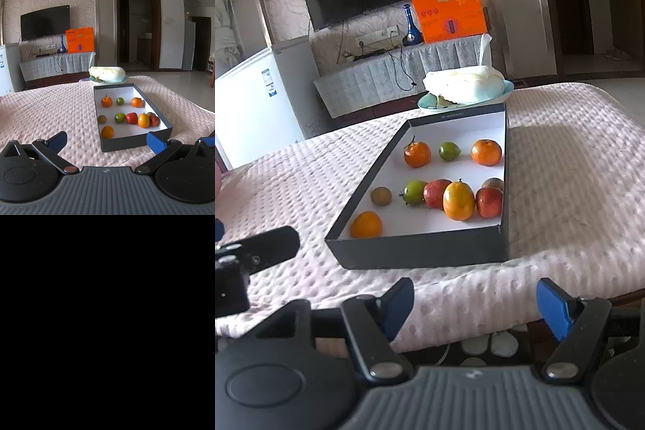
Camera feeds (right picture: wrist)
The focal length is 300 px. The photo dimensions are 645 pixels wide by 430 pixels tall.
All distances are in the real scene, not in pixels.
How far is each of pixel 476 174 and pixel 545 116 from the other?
209mm

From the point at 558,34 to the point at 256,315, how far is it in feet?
7.951

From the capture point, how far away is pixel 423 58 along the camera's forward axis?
1.721m

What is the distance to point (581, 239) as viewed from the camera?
236mm

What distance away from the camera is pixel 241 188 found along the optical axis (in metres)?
0.641

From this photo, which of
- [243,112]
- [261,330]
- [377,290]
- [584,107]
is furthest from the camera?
[243,112]

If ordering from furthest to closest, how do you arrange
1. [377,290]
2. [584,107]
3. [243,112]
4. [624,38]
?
1. [624,38]
2. [243,112]
3. [584,107]
4. [377,290]

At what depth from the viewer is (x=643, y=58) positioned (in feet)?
6.426

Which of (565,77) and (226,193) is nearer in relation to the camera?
(226,193)

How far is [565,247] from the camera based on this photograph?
232 millimetres

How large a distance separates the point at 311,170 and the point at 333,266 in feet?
1.058

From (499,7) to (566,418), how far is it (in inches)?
91.84

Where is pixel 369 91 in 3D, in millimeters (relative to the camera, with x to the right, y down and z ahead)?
(-436, -832, 1916)

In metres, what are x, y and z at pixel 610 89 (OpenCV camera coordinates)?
(1.355, -0.977, 1.847)

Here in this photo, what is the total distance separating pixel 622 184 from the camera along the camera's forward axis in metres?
0.282

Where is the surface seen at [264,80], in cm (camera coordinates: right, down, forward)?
(-115.6, -88.4, 166.5)

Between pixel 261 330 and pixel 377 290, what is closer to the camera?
pixel 261 330

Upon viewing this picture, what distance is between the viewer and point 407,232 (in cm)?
32.7

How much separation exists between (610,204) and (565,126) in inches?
8.57

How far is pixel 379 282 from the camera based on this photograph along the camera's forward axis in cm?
28.2

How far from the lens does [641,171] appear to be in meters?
0.288

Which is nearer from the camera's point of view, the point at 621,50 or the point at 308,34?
the point at 308,34

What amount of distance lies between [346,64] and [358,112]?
0.498 metres
